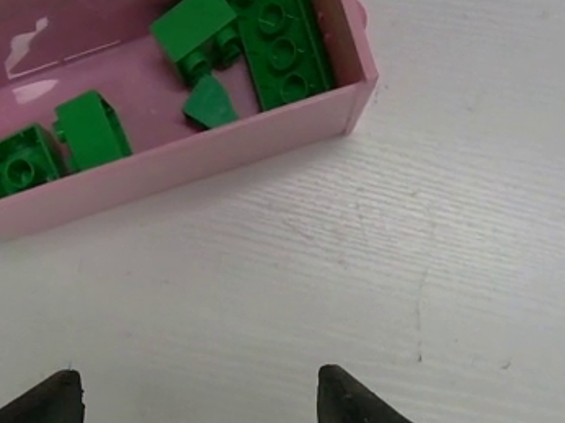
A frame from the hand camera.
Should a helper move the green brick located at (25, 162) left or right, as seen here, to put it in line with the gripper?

right

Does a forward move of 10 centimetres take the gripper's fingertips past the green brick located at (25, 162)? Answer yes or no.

No

